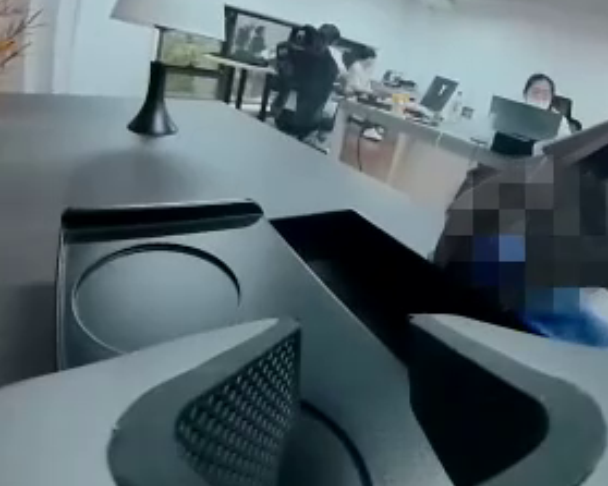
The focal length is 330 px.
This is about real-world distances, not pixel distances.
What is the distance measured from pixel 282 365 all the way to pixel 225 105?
94.5 cm

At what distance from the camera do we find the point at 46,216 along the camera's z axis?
310 mm

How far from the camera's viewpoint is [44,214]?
311mm

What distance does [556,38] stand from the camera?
2.875 metres

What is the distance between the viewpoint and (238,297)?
0.185m

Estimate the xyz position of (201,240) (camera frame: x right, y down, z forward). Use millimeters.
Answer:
(-66, 0, 217)

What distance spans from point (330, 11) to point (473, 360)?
4.464 m

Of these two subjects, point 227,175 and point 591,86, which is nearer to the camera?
point 227,175

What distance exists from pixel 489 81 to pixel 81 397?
4842 millimetres

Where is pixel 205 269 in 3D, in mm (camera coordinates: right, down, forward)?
(-57, 16, 198)

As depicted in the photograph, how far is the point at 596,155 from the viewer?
0.133 metres

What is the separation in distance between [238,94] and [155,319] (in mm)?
3653

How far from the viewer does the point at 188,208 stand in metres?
0.231

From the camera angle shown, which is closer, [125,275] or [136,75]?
[125,275]

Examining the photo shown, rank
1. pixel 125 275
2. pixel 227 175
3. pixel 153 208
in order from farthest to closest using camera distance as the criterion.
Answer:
pixel 227 175
pixel 153 208
pixel 125 275

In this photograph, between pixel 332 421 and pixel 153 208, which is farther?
pixel 153 208

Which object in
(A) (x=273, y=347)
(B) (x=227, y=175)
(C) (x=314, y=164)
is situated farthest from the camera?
(C) (x=314, y=164)

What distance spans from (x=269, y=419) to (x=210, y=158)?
0.501 meters

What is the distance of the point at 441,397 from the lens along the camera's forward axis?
9.8 cm

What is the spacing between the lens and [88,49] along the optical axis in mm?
2443

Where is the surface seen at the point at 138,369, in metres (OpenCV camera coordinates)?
(-0.043, 0.034, 0.085)

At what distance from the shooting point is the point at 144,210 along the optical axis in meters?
0.215

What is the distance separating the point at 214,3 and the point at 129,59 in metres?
3.041
